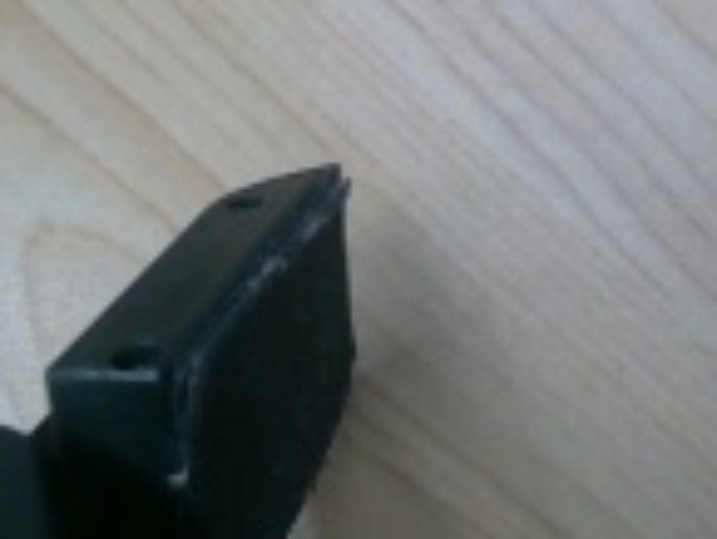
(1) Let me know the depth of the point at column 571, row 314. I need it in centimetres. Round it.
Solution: About 11 cm from the camera.
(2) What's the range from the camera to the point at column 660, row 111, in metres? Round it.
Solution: The point at column 660, row 111 sits about 0.11 m away.
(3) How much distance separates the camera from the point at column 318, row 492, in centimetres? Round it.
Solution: I'd estimate 10 cm.
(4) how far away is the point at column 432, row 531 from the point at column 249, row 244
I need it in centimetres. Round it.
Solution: About 3 cm apart.
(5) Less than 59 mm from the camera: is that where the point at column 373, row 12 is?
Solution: no
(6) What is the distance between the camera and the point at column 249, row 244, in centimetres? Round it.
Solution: The point at column 249, row 244 sits about 8 cm away.
